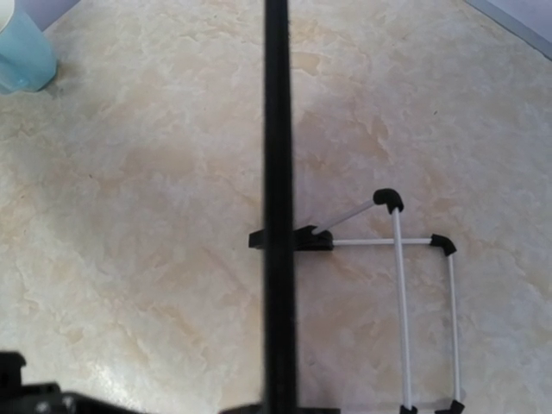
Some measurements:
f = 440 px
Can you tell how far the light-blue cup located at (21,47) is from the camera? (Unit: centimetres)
The depth is 44.6cm.
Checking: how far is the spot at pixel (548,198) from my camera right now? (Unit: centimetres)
37.6cm or so.
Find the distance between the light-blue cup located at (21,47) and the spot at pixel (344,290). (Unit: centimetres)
Around 43.7cm.
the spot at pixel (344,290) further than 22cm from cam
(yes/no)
Yes
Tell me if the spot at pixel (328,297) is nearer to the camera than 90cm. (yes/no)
Yes
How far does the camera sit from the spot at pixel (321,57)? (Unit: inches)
Its depth is about 18.3in.
